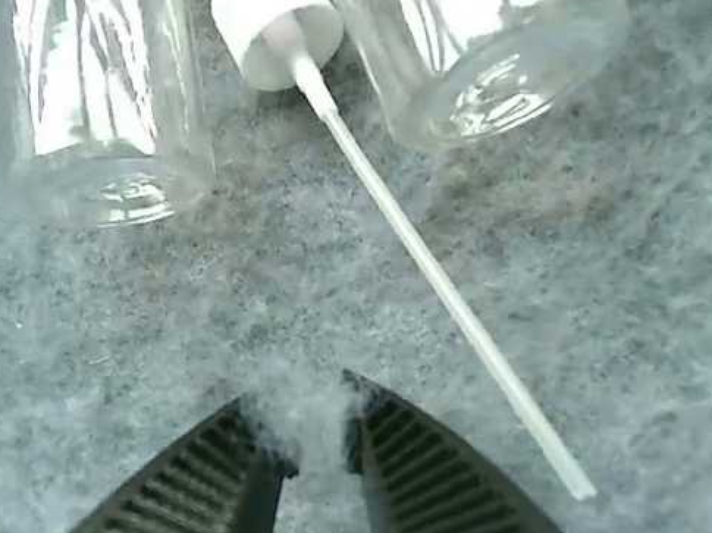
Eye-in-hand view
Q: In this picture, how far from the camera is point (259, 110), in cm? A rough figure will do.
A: Approximately 15 cm.
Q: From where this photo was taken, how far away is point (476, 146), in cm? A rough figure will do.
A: Looks like 13 cm.
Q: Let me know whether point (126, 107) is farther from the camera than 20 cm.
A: No
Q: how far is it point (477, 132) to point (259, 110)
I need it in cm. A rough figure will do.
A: Estimated: 5 cm.
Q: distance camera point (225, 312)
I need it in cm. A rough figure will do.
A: I'd say 15 cm.
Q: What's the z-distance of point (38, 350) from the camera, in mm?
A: 160 mm.
